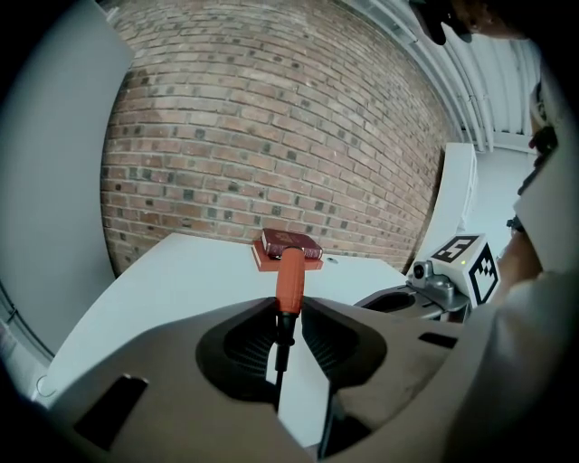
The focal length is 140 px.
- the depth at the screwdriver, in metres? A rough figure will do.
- Maybe 0.11 meters.
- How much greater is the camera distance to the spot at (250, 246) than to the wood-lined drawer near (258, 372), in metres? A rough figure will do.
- I can't see the wood-lined drawer here.
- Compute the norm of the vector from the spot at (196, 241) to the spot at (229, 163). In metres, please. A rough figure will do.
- Approximately 0.33 meters.
